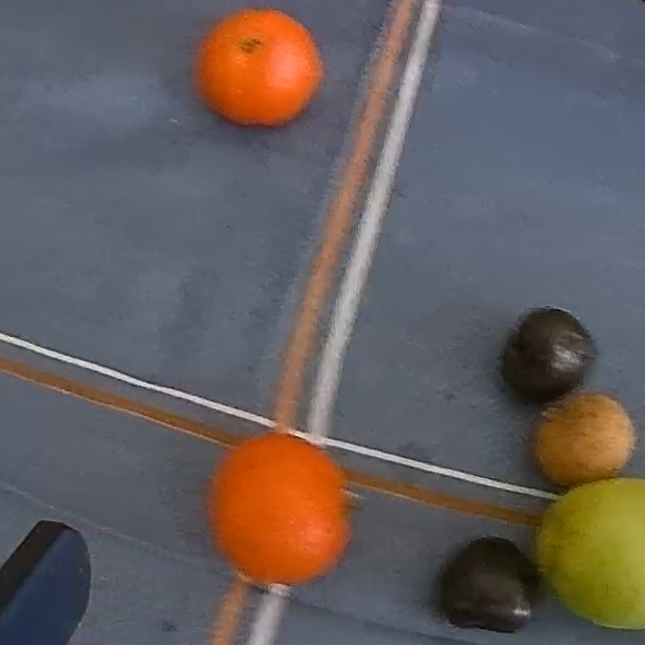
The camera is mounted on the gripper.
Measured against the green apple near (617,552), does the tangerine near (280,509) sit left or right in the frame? left
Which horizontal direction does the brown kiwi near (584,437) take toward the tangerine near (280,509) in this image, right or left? left
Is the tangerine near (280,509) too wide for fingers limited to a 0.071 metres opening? Nope.
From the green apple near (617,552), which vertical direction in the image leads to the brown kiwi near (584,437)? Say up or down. up
